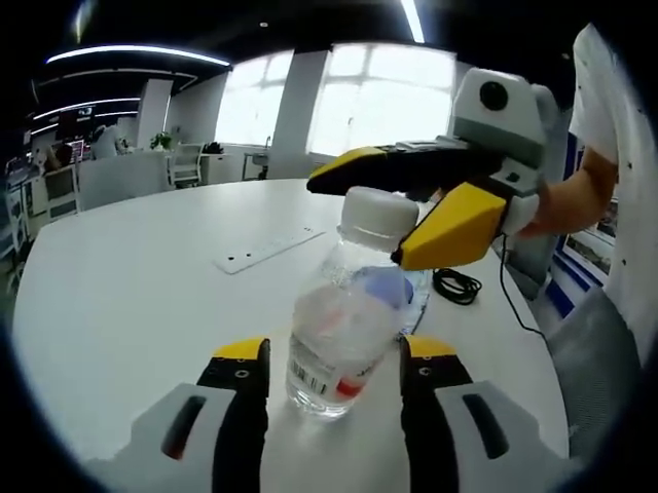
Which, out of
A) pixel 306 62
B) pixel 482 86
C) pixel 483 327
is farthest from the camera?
pixel 306 62

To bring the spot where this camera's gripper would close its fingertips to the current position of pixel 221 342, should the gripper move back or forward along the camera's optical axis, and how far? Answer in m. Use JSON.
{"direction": "forward", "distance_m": 0.060}

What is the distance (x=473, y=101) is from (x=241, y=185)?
3.141 ft

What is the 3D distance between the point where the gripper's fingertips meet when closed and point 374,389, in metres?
0.11

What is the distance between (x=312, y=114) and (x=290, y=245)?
2803mm

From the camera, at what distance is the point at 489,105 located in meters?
0.10

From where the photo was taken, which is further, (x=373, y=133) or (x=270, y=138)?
(x=270, y=138)

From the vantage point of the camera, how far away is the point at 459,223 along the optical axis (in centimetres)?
6.7

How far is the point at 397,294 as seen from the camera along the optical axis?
8.9 centimetres

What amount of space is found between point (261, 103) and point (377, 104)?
2.00m

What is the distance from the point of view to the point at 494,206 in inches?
2.62

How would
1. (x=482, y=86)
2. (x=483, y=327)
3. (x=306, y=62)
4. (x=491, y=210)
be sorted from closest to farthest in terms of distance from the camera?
1. (x=491, y=210)
2. (x=482, y=86)
3. (x=483, y=327)
4. (x=306, y=62)

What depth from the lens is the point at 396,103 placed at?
2125mm

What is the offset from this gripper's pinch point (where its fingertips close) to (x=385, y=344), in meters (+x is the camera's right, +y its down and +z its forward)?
(0.026, -0.003, -0.031)

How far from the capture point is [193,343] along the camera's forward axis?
0.556 feet

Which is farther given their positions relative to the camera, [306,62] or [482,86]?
[306,62]

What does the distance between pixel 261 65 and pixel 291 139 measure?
6.011ft

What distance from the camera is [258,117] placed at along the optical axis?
3023mm

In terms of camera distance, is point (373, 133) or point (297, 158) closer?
point (373, 133)

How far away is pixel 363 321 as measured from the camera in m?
0.09

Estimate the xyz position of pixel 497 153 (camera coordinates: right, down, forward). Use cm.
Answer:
(11.6, -6.5, 11.2)

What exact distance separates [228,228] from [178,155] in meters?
2.86

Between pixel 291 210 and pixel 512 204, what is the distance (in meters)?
0.62

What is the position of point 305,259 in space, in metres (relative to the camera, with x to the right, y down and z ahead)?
(-0.052, 0.026, 0.389)

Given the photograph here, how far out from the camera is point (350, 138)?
251.4 centimetres

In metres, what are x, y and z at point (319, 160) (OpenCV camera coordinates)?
(-0.208, -1.134, 2.757)

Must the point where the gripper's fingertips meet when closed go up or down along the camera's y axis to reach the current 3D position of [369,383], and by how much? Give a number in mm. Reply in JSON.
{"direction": "down", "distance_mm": 85}
